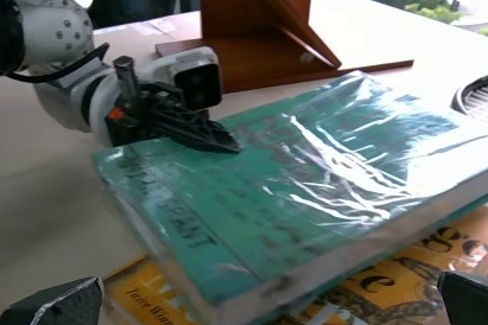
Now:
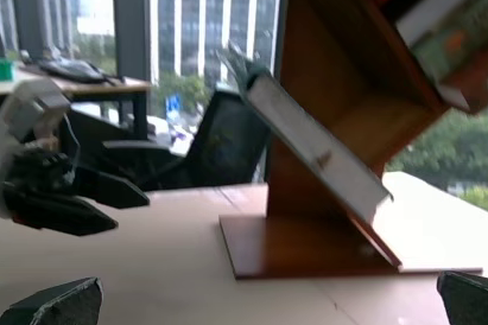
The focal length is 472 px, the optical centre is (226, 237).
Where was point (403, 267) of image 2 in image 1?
[341, 67]
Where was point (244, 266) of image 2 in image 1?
hidden
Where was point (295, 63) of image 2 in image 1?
out of view
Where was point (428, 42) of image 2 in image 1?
out of view
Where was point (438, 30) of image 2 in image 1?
out of view
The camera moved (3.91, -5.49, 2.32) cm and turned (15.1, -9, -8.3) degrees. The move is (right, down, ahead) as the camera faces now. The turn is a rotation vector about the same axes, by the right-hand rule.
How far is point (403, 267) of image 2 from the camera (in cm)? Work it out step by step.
In image 1: (341, 67)
Lens distortion: small
With the camera's turn undone = (341, 67) rotated by (-15.1, 9, 8.3) degrees = (430, 216)
Parallax in y = 216 - 267 = -51 px
Pixels from centre = 216 - 237 = -21 px
Depth = (focal length * move down - pixels from centre * move ahead) / parallax = (472 * (-5.49) - (-21) * 2.32) / (-51) = (-2591.28 - (-48.72)) / (-51) = -2542.56 / (-51) = 49.9 cm
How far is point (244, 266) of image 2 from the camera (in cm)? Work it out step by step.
In image 1: hidden, so can't triangulate
Depth ~ 48.6 cm
